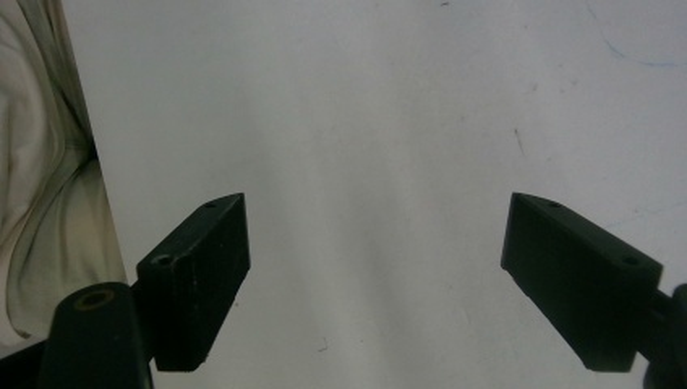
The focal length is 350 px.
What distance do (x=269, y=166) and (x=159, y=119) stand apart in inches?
2.91

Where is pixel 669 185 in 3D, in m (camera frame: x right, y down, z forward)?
(0.174, -0.005, 0.186)

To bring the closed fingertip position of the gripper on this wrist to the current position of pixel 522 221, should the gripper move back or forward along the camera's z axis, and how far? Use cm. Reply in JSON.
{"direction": "back", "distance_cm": 2.1}

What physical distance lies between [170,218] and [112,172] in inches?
1.82

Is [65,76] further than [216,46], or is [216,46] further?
[65,76]

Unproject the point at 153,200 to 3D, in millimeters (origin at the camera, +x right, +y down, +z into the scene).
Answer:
(-111, 4, 205)

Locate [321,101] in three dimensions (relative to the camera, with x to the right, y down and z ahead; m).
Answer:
(-0.012, -0.054, 0.203)

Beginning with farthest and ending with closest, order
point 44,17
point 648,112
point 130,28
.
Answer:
point 44,17 → point 130,28 → point 648,112

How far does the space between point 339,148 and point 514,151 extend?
0.097 metres

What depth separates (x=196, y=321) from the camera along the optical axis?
0.233 feet

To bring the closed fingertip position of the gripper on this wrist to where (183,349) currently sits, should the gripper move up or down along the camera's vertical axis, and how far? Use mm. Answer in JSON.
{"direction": "down", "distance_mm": 25}

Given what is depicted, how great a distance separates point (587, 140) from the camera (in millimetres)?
191

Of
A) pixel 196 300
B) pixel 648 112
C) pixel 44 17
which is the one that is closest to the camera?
pixel 196 300

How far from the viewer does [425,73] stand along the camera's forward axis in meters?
0.201

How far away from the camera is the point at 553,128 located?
193 mm

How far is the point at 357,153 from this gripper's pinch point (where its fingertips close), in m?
0.092

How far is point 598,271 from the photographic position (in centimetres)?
6.9

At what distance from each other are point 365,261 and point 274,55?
0.131 m

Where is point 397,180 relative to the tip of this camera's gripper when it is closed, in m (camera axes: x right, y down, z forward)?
(0.022, -0.014, 0.084)

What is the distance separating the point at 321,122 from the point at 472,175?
0.089 metres

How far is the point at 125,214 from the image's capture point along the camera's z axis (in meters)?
0.206

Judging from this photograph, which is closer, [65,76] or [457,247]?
[457,247]

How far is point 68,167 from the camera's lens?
34.6 cm

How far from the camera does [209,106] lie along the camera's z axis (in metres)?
0.208

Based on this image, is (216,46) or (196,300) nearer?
(196,300)

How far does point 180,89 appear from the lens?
210 millimetres

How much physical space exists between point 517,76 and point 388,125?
0.254 ft
